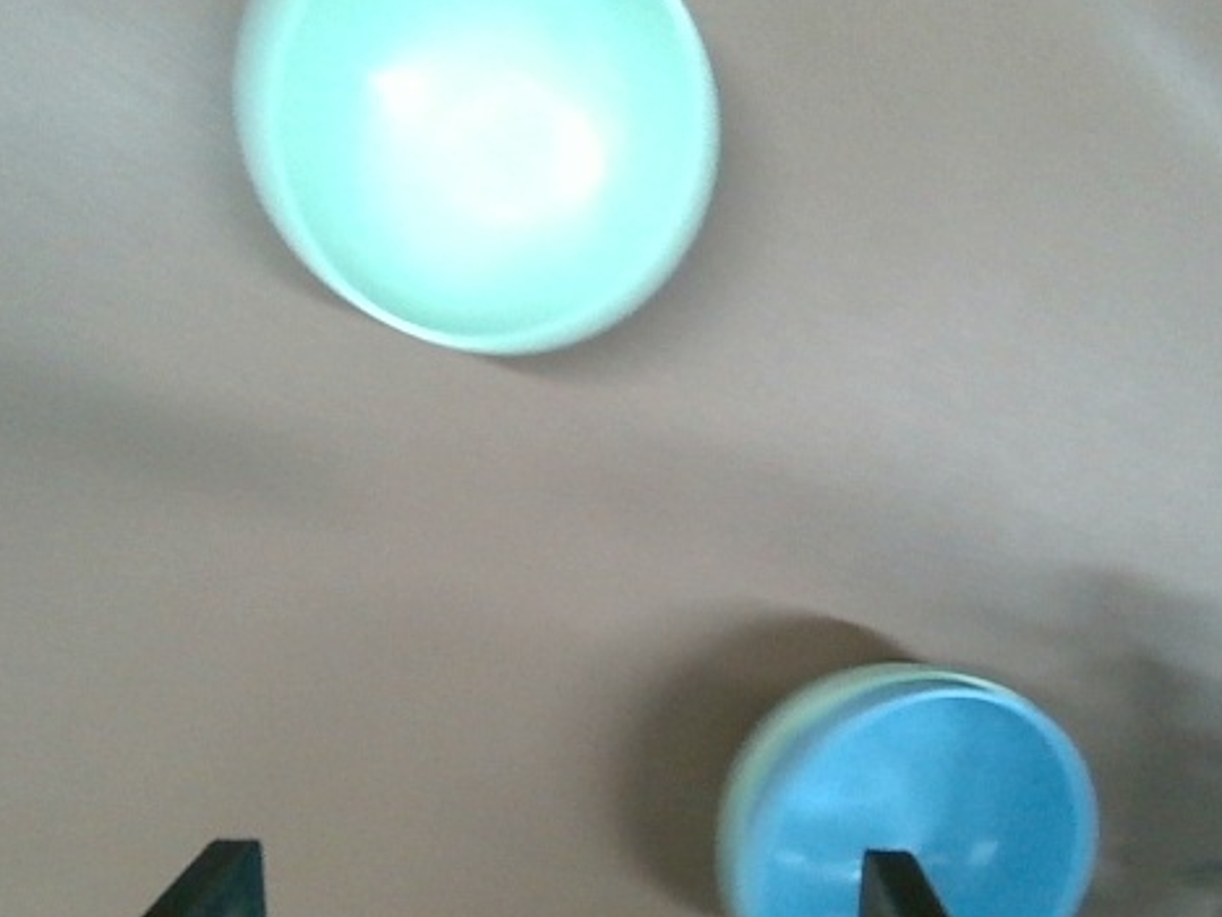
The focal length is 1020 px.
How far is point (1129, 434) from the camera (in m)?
0.406
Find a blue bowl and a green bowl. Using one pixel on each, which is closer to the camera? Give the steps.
Blue bowl: at (936, 764), depth ≈ 39.8 cm
Green bowl: at (476, 97), depth ≈ 34.1 cm
Comparison: 34.1 < 39.8
Answer: green bowl
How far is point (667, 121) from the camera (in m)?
0.320
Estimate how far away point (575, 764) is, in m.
0.405
